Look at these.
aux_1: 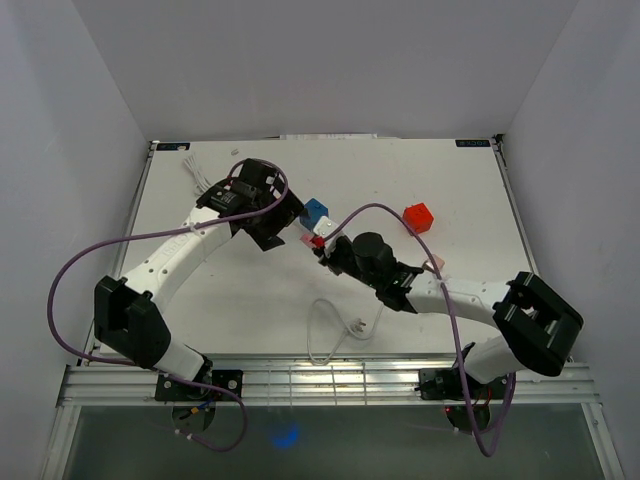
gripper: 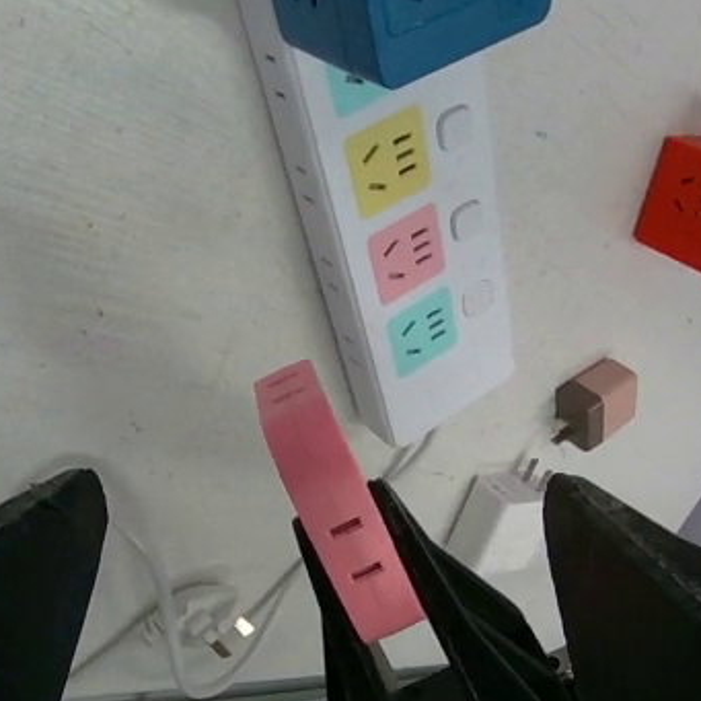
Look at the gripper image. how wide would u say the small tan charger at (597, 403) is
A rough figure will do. 51mm
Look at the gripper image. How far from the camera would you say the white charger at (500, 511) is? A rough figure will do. 478mm
